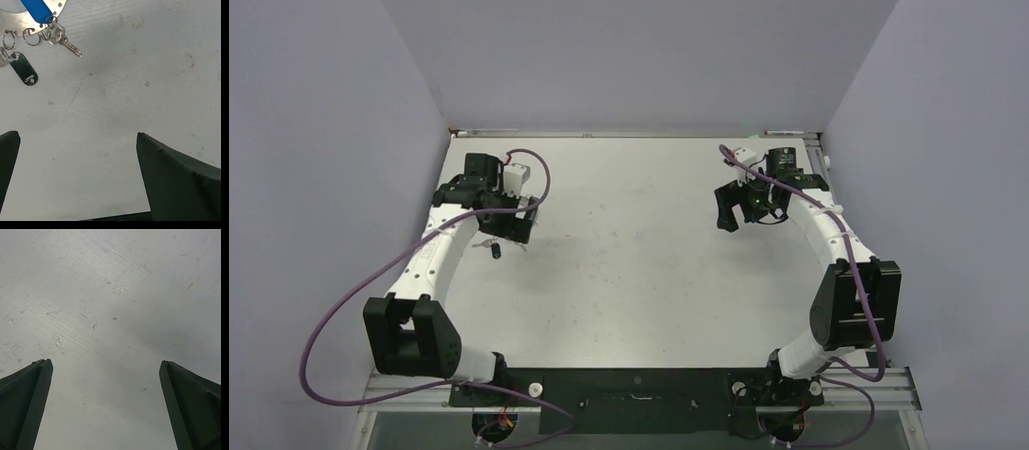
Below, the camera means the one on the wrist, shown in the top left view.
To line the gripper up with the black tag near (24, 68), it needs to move 7.8 cm to the left.
